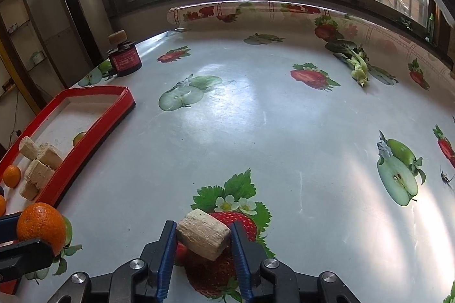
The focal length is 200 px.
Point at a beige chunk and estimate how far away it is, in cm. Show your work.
Location: (202, 234)
Endpoints: (181, 220), (225, 248)
Size in the image = √((225 − 181)² + (248 − 220)²) = 52 px
Physical size ≈ 3.1 cm
Distance from the camera = focal length × physical size ÷ size in the image = 200 × 3.1 ÷ 52 = 11.9 cm
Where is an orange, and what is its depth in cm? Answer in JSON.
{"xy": [40, 223], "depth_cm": 8.4}
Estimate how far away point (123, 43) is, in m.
0.302
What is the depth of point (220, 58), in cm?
30.2
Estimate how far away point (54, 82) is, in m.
1.416
